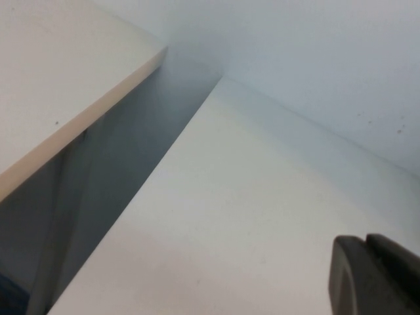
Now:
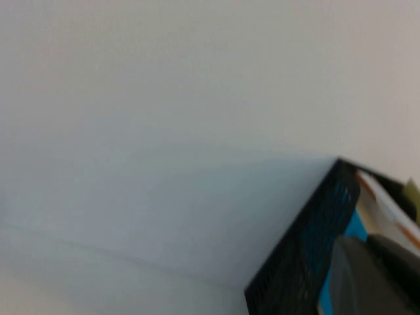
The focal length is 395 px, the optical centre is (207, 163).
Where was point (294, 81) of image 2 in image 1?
out of view
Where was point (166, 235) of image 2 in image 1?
[375, 97]
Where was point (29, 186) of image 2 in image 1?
[252, 30]
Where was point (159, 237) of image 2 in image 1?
[367, 97]
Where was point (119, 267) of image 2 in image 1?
[319, 125]
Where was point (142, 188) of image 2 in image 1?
[362, 37]
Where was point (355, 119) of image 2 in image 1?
out of view
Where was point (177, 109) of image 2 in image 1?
out of view
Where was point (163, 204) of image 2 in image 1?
[380, 59]
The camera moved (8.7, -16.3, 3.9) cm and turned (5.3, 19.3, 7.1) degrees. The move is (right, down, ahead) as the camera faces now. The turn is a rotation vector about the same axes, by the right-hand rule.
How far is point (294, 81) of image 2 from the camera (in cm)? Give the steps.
In image 1: out of view, so can't triangulate
Estimated depth: about 49.6 cm
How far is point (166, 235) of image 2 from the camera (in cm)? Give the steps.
In image 1: (375, 97)
Lens distortion: small
Corrected for the turn = (375, 97) rotated by (-5.3, -19.3, -7.1) degrees = (226, 127)
Parallax in y = 127 - 235 = -108 px
Pixels from centre = 127 - 163 = -36 px
Depth = (focal length * move down - pixels from centre * move ahead) / parallax = (395 * (-16.3) - (-36) * 3.9) / (-108) = (-6438.5 - (-140.4)) / (-108) = -6298.1 / (-108) = 58.3 cm
